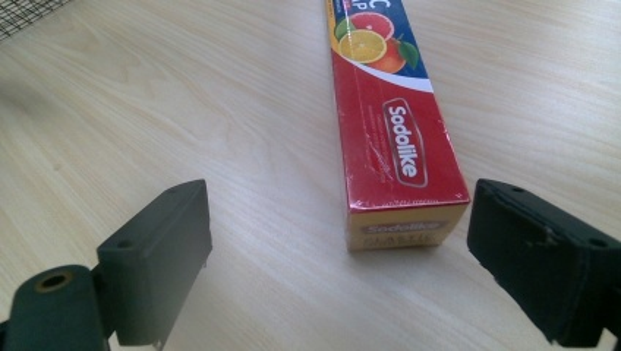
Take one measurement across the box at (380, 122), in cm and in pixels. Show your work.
True size ≈ 5.0 cm
Endpoints: (340, 126), (442, 117)
Size in the image = √((442 - 340)² + (126 - 117)²) = 102 px
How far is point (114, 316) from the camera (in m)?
0.066
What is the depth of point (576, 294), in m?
0.063
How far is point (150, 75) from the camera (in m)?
0.281
